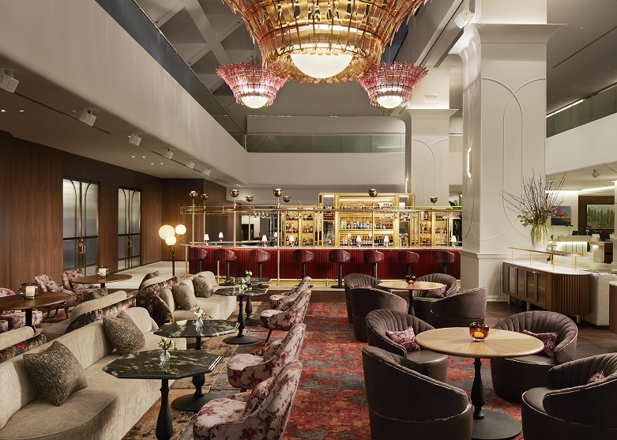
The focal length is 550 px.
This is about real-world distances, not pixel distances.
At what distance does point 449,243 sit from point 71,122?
9.78m

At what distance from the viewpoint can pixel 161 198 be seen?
1924cm

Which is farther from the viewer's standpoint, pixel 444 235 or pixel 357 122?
pixel 357 122

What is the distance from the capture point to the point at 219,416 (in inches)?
154

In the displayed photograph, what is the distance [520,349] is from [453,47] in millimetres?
8426

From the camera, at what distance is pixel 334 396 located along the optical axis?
5475 mm

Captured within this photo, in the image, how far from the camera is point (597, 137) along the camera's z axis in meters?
14.0

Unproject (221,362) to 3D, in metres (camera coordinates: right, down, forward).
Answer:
(-1.03, 1.70, 6.78)

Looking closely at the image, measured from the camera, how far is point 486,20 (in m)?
9.87

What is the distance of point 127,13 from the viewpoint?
320 inches

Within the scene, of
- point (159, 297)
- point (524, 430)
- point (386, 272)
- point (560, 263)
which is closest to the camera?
point (524, 430)

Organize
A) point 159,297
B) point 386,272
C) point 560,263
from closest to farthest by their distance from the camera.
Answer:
point 159,297
point 560,263
point 386,272

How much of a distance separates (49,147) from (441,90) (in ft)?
36.1

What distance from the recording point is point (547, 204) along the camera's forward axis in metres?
10.0

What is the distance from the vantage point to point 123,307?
6.56 m

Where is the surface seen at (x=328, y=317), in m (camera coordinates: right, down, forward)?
(0.36, 1.68, 9.71)

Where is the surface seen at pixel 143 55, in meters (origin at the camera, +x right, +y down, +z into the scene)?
(-2.65, -2.66, 8.83)

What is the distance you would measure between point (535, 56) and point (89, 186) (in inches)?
434

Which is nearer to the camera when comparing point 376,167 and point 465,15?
point 465,15

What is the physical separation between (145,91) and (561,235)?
19.1 metres

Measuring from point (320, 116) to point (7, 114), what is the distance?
15.3m

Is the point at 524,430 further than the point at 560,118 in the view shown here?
No

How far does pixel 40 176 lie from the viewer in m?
11.4
